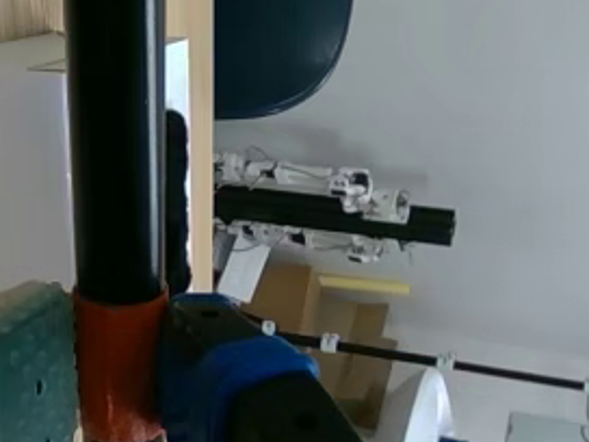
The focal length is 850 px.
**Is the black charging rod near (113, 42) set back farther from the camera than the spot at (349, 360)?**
Nope

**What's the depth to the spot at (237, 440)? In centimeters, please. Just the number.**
9.2

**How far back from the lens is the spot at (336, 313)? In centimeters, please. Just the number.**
237.1

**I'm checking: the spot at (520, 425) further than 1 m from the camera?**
Yep

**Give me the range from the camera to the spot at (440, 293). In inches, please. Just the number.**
90.4

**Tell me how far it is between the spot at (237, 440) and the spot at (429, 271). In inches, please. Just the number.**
85.3

